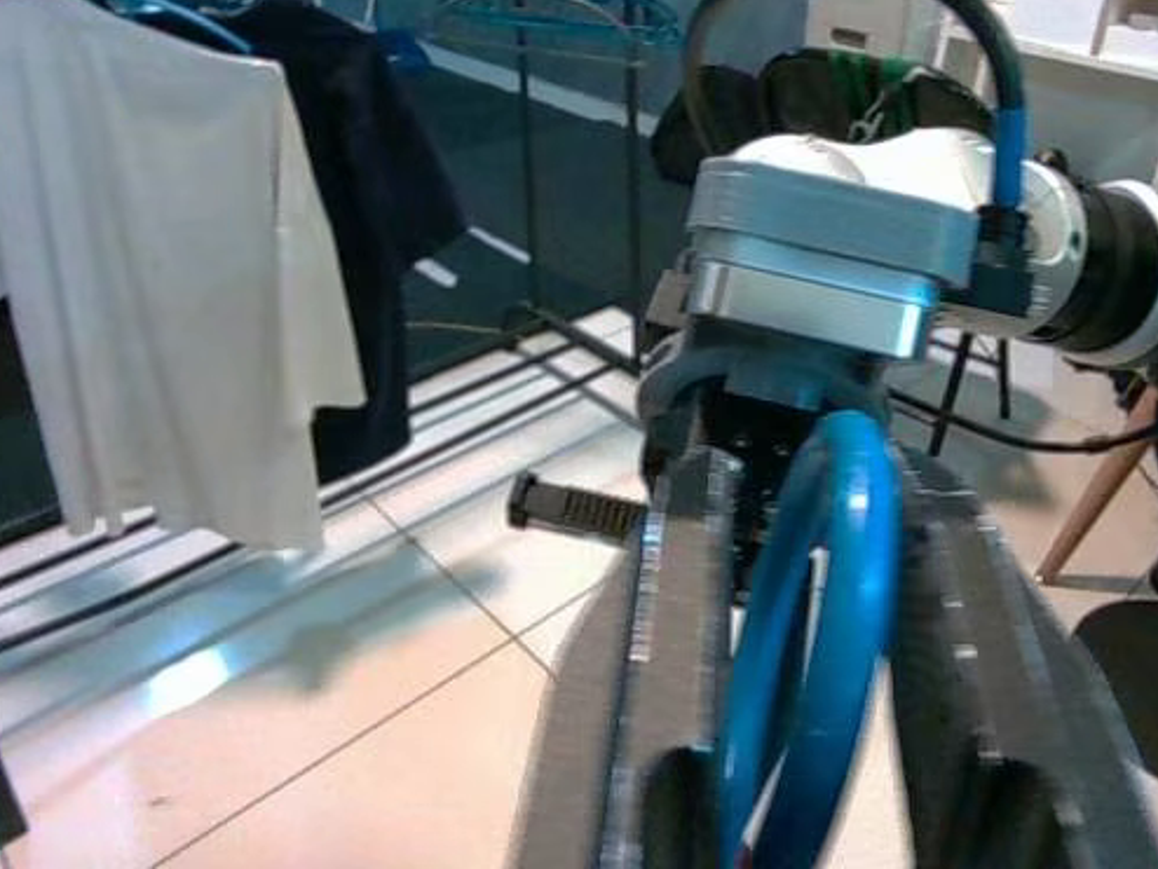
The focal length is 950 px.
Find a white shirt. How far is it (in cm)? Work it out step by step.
Pixel: (155, 284)
Endpoints: (13, 311), (324, 221)
Size in the image = √((324 - 13)² + (311 - 221)²) = 324 px
True size ≈ 36.0 cm
Depth = focal length · true size / size in the image = 950 · 36.0 / 324 = 105.6 cm
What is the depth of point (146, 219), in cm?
100.8
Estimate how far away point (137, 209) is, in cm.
100.1
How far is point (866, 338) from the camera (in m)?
0.167
